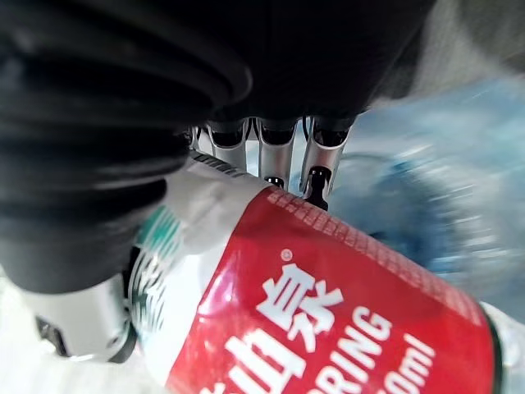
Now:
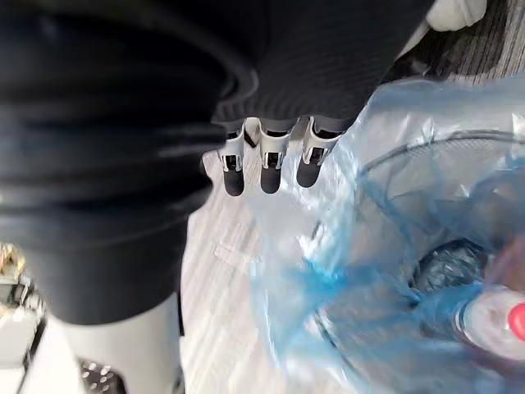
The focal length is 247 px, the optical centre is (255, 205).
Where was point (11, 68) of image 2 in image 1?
on the gripper
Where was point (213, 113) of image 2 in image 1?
on the gripper
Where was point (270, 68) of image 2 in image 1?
on the gripper
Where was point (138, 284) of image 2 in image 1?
on the gripper
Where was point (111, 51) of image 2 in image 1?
on the gripper
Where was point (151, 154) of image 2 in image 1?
on the gripper
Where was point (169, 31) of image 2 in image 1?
on the gripper
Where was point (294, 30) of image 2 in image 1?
on the gripper
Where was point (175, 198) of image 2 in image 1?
on the gripper
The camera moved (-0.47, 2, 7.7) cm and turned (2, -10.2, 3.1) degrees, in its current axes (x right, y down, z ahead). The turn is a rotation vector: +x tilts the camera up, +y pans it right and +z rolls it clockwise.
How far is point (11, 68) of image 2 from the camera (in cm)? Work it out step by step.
Match in image 1: it moves with the camera, so can't triangulate
Depth ≈ 3.4 cm
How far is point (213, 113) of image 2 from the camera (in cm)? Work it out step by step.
Match in image 1: it moves with the camera, so can't triangulate
Depth ≈ 6.0 cm
